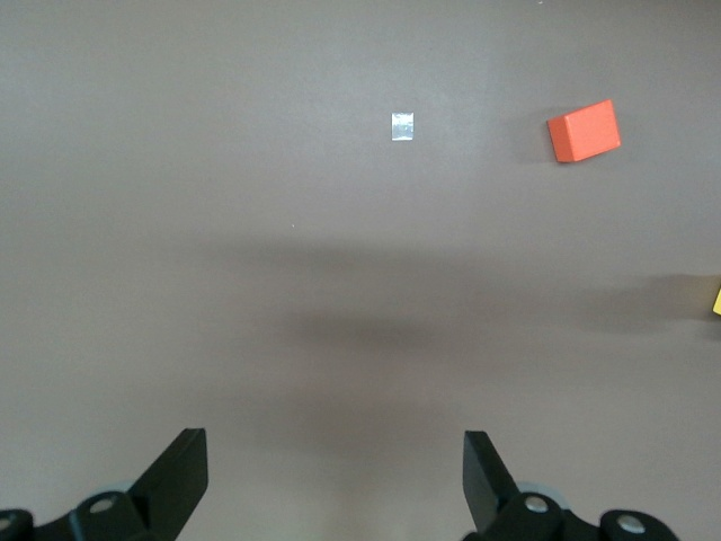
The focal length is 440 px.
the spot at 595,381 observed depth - 555 mm
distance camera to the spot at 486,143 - 492 mm
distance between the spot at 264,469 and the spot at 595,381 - 456 mm
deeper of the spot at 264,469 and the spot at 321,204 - The spot at 264,469
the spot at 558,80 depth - 474 mm
